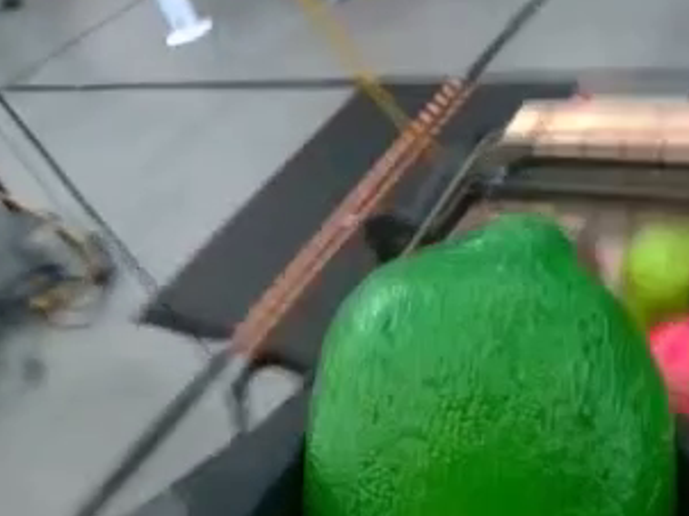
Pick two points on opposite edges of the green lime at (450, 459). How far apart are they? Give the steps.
Actual span ≈ 4.1 cm
Opposite edges: (304, 454), (676, 469)
Span in the image = √((676 - 304)² + (469 - 454)²) = 372 px
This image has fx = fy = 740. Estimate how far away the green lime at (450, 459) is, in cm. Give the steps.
Depth = focal length × actual span / span in the image = 740 × 4.1 / 372 = 8.2 cm
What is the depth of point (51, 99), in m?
4.293
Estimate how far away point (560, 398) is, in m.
0.076
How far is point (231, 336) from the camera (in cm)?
213.5
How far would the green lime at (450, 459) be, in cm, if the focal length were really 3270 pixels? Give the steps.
Depth = focal length × actual span / span in the image = 3270 × 4.1 / 372 = 36.0 cm
